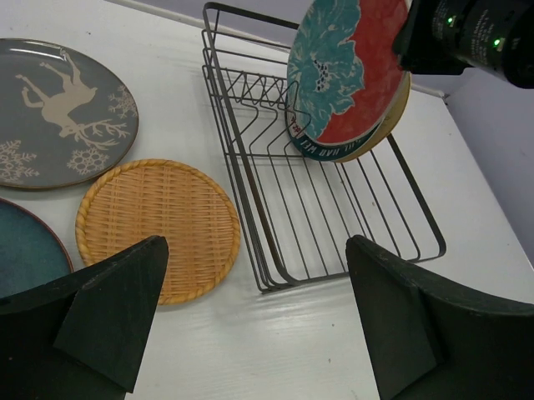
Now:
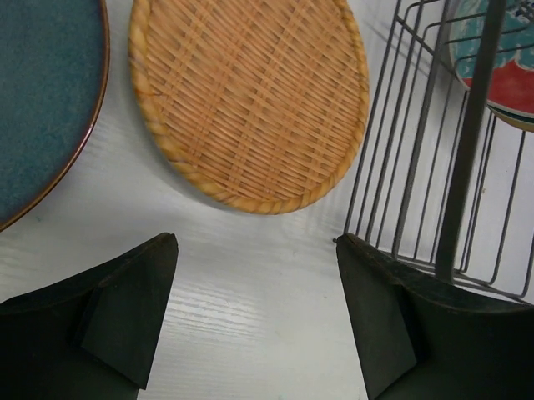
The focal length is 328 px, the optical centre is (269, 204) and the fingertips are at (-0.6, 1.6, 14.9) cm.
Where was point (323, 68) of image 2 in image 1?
[196, 203]
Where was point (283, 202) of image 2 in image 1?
[203, 286]
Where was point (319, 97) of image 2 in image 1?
[201, 218]
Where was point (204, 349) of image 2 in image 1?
out of view
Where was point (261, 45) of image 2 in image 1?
[153, 213]
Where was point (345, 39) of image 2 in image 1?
[200, 182]
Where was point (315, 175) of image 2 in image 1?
[219, 261]
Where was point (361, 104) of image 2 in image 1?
[229, 208]
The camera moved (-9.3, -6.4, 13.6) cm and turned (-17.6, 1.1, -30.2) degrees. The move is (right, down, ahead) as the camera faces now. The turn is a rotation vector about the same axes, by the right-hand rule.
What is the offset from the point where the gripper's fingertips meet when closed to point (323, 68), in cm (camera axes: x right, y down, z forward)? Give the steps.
Same point in image 1: (196, 203)
Lens distortion: small
With the camera's turn undone = (196, 203) rotated by (17.6, -1.1, 30.2) degrees = (223, 61)
Parallax in x = 223 - 323 = -100 px
Pixels from centre = 223 - 269 = -46 px
Depth = (focal length * move right - pixels from centre * move ahead) / parallax = (328 * (-9.3) - (-46) * 13.6) / (-100) = (-3050.4 - (-625.6)) / (-100) = -2424.8 / (-100) = 24.2 cm
Right of the camera = (x - centre x) * depth / focal length = (323 - 269) * 24.2 / 328 = 4.0 cm
Down from the camera = (y - centre y) * depth / focal length = (68 - 204) * 24.2 / 328 = -10.0 cm
From the fingertips = (right, down, depth) - fingertips = (4.0, -10.0, 24.2) - (-0.6, 1.6, 14.9) = (4.6, -11.6, 9.3) cm
Between the fingers? no
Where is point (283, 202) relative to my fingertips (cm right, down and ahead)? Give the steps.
Same point in image 1: (203, 286)
Lens distortion: small
With the camera's turn undone = (203, 286) rotated by (17.6, -1.1, 30.2) degrees = (191, 143)
Parallax in x = 191 - 283 = -92 px
Pixels from centre = 191 - 269 = -78 px
Depth = (focal length * move right - pixels from centre * move ahead) / parallax = (328 * (-9.3) - (-78) * 13.6) / (-92) = (-3050.4 - (-1060.8)) / (-92) = -1989.6 / (-92) = 21.6 cm
Right of the camera = (x - centre x) * depth / focal length = (283 - 269) * 21.6 / 328 = 0.9 cm
Down from the camera = (y - centre y) * depth / focal length = (202 - 204) * 21.6 / 328 = -0.1 cm
From the fingertips = (right, down, depth) - fingertips = (0.9, -0.1, 21.6) - (-0.6, 1.6, 14.9) = (1.5, -1.7, 6.7) cm
Between the fingers? no
